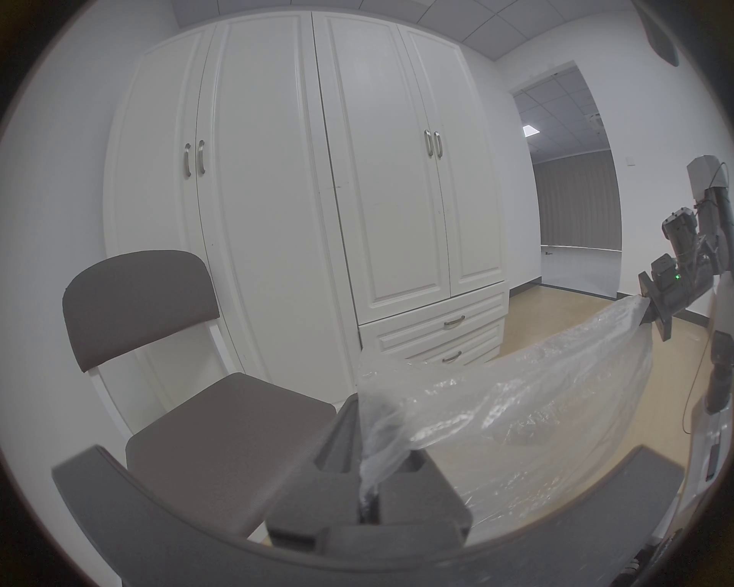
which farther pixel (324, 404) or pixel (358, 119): pixel (358, 119)
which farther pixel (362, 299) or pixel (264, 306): pixel (362, 299)
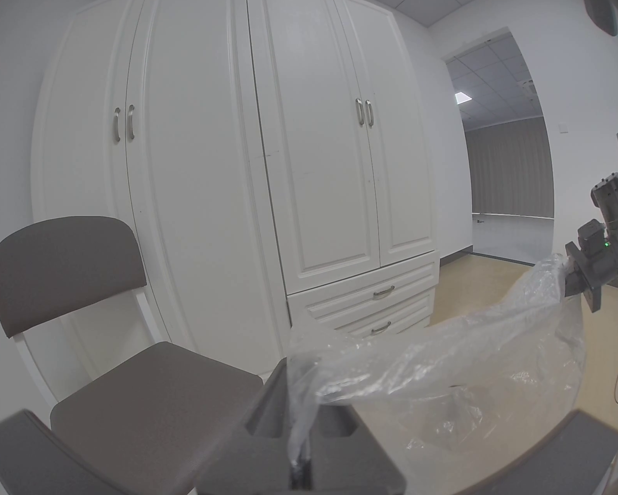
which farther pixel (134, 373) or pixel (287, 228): pixel (287, 228)
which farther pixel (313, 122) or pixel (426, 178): pixel (426, 178)
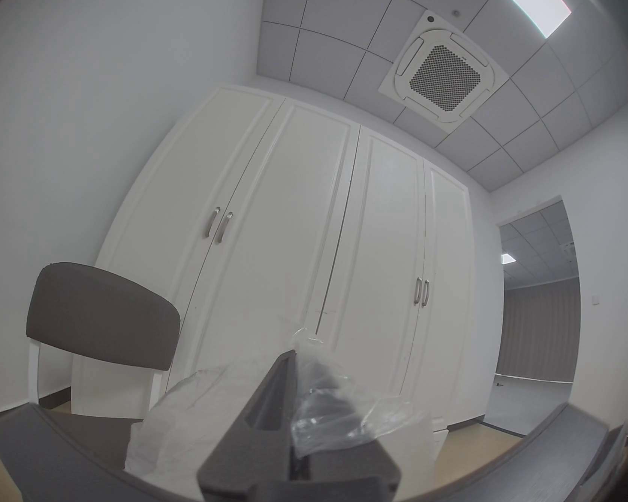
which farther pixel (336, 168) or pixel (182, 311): pixel (336, 168)
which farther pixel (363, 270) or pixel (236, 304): pixel (363, 270)
